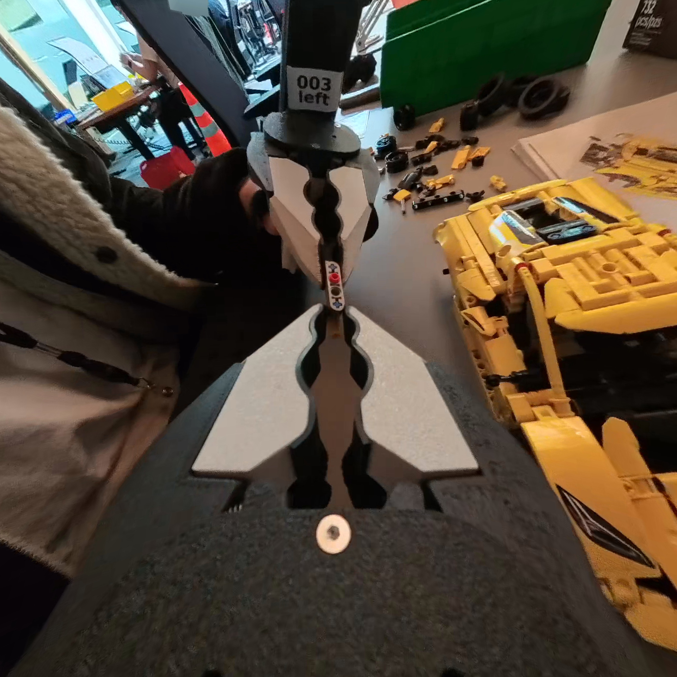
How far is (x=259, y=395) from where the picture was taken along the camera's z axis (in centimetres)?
8.3

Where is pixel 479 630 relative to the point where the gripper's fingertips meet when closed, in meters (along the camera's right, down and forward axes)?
(0.020, 0.056, -0.113)

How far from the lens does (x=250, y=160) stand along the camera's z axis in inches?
7.12

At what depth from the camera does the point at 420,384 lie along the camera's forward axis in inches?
3.40

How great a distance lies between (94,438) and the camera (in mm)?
229

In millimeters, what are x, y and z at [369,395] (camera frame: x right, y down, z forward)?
(9, 17, 83)

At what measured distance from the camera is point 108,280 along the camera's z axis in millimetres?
233

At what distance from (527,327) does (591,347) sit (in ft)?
0.107

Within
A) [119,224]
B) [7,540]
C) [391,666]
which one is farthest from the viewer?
[119,224]

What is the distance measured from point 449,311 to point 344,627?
225 mm

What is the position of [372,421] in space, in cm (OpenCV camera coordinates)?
(0.9, 2.2, 7.5)

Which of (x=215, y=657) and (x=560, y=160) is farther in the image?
(x=560, y=160)

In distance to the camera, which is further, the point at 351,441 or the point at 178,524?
the point at 351,441

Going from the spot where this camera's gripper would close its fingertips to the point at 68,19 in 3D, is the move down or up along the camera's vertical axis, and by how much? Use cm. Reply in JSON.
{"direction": "up", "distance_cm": 438.2}

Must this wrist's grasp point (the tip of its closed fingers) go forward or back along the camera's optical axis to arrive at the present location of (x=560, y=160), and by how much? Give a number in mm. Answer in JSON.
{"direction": "forward", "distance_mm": 136}

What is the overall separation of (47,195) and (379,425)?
261mm

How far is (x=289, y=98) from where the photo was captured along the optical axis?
0.212 metres

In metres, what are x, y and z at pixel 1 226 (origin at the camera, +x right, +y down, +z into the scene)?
(-0.218, -0.072, 0.184)

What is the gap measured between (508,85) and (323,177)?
346 millimetres

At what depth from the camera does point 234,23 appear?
331.3cm

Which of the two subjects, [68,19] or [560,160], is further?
[68,19]

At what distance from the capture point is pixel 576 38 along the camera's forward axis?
373 mm

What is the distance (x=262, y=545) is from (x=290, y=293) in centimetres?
25.3

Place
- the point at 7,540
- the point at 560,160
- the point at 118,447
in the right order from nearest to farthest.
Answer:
the point at 7,540 < the point at 118,447 < the point at 560,160

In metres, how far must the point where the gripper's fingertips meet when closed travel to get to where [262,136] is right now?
0.146

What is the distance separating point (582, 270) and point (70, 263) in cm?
33.2

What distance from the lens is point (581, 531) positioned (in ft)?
0.346
